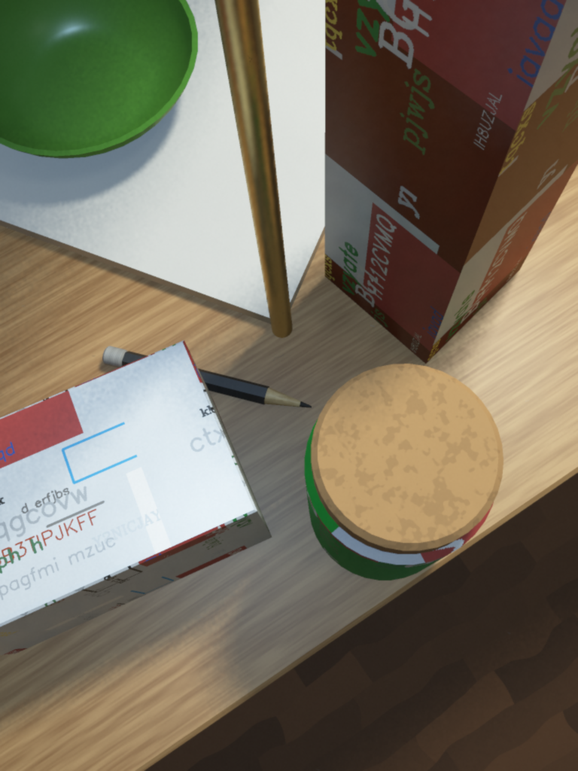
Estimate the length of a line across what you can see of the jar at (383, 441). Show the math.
Real size ≈ 6.2 cm
Opposite edges: (348, 381), (449, 553)
Size in pixels = √((449 − 348)² + (553 − 381)²) = 199 px
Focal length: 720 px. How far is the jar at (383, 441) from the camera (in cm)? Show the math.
Depth = focal length × real size / size in pixels = 720 × 6.2 / 199 = 22.4 cm
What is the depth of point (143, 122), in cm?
36.7
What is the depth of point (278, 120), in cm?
37.4
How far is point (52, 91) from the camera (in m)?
0.38
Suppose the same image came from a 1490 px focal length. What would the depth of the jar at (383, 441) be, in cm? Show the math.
Depth = focal length × real size / size in pixels = 1490 × 6.2 / 199 = 46.4 cm
